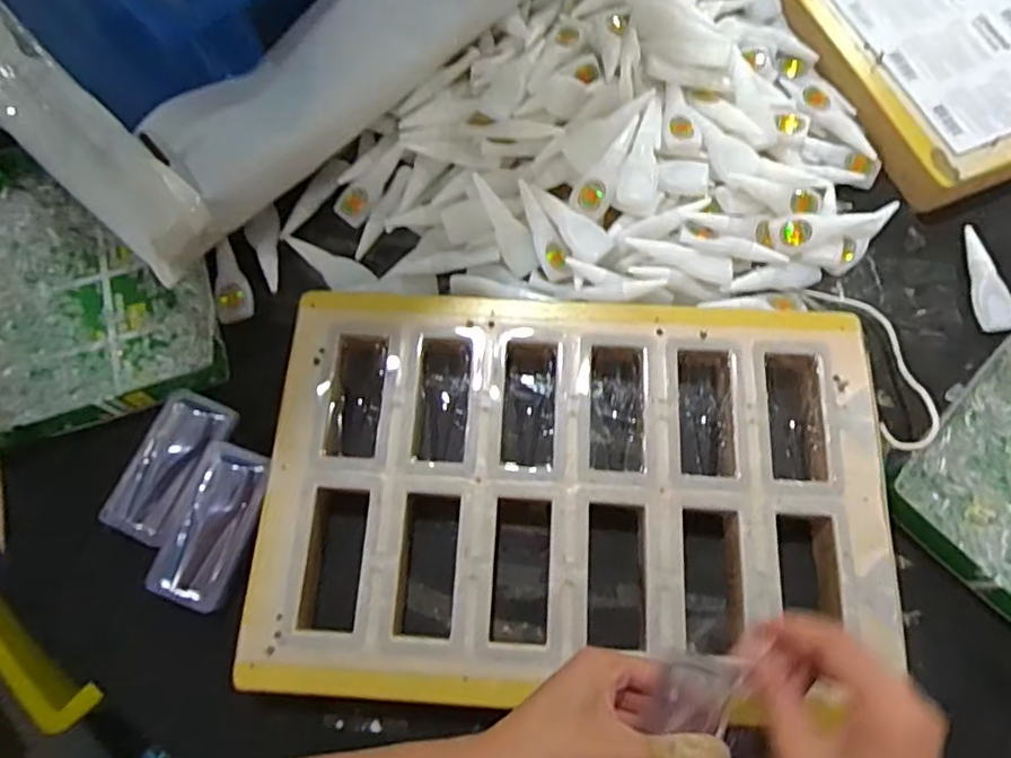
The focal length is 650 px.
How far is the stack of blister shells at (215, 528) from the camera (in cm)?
45.8
